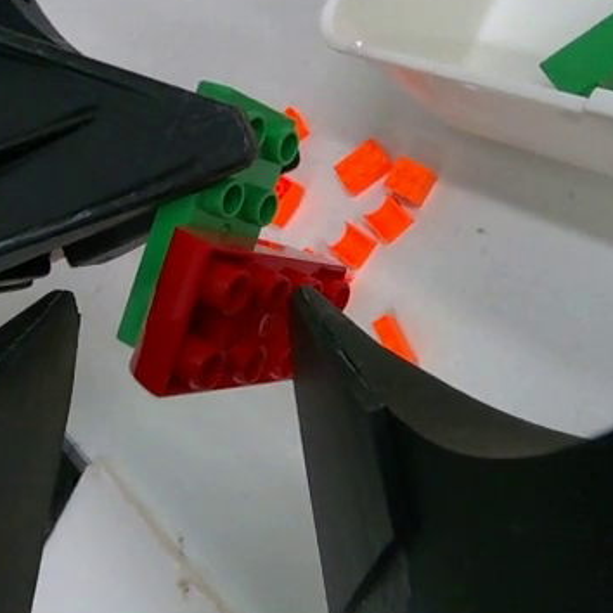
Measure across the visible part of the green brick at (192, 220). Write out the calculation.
Physical span: about 2.4 cm
Endpoints: (159, 209), (254, 241)
Apparent span = sqrt((254 - 159)^2 + (241 - 209)^2) = 100 px
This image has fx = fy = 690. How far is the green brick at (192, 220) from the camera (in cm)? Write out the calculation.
Distance = focal length * physical span / apparent span = 690 * 2.4 / 100 = 16.6 cm
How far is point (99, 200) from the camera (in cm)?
15.0
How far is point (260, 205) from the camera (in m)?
0.170
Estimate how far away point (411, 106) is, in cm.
32.4
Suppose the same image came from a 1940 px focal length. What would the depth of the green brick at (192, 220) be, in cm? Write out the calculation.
Distance = focal length * physical span / apparent span = 1940 * 2.4 / 100 = 46.6 cm
